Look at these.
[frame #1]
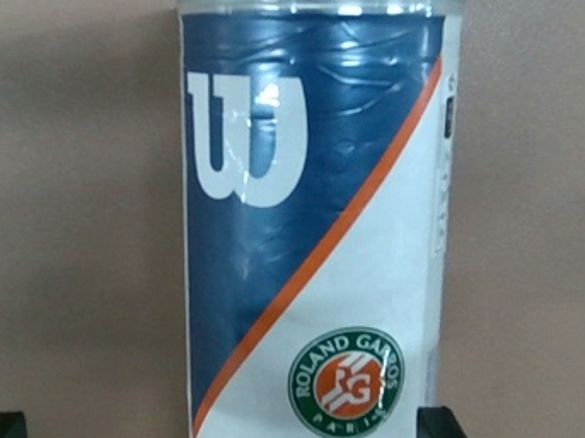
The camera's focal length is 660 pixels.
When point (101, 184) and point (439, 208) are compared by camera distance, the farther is point (101, 184).
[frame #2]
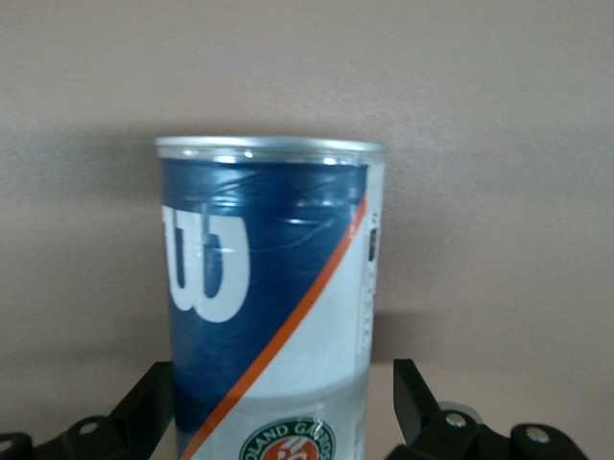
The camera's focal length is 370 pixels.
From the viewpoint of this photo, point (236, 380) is 0.109 m away.
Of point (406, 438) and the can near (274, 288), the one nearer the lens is the can near (274, 288).
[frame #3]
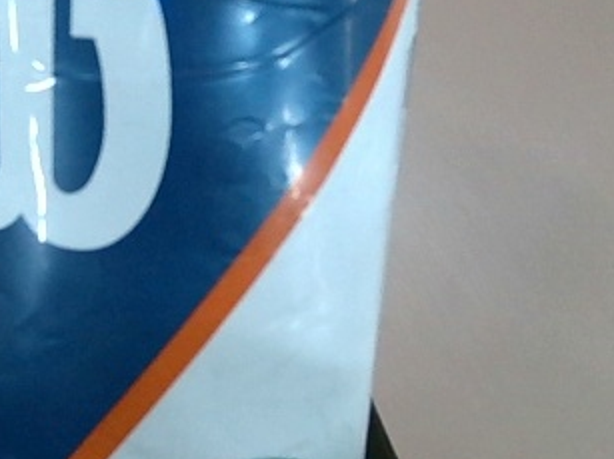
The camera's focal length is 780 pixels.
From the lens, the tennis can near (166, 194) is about 0.087 m away.
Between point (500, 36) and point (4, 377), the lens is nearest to point (4, 377).
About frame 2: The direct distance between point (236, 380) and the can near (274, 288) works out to 0.031 m.
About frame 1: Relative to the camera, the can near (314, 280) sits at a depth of 0.155 m.
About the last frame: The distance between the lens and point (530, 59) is 0.302 m.
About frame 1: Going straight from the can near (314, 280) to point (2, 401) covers 0.159 m.
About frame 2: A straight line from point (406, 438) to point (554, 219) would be 0.121 m long.
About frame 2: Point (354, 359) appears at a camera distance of 0.120 m.
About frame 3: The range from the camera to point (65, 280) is 0.090 m.
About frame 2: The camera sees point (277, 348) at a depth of 0.107 m.
